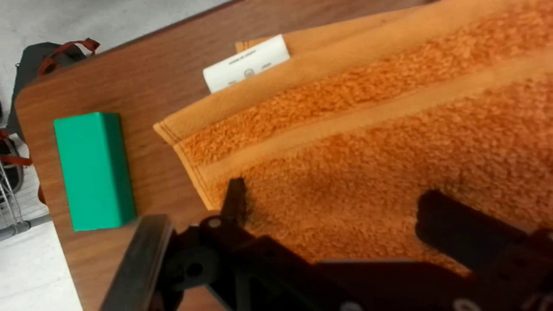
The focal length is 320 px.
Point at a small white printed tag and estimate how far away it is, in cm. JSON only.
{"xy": [246, 63], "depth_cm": 15.5}
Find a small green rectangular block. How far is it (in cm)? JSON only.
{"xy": [92, 170], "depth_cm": 16.8}
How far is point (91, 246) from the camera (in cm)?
18.9
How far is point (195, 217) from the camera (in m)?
0.174
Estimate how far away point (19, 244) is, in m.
1.156
